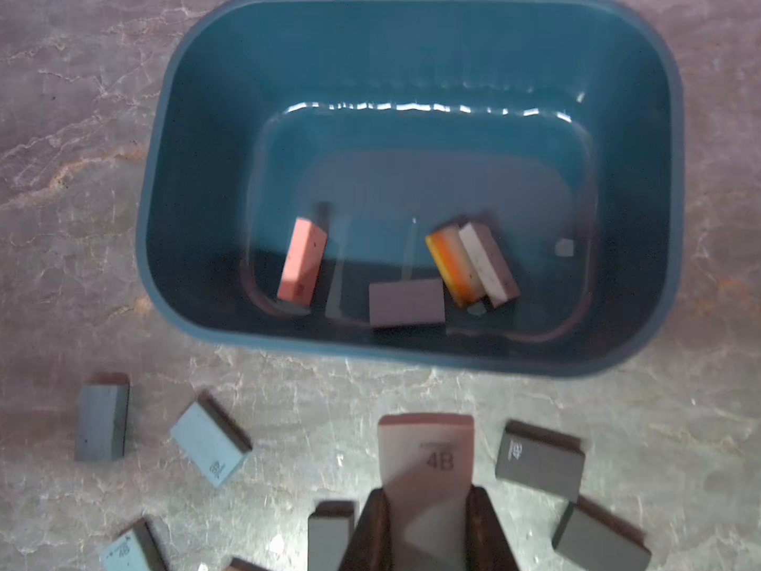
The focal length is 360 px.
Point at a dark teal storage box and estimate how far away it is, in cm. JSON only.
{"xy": [386, 120], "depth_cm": 23.0}
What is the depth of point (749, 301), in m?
0.20
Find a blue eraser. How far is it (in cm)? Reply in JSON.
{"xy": [217, 449], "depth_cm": 21.1}
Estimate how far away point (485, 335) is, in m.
0.21
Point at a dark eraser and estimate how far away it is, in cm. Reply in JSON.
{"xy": [604, 552], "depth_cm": 18.8}
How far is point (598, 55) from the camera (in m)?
0.18
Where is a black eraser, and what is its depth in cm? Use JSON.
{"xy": [537, 463], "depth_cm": 19.6}
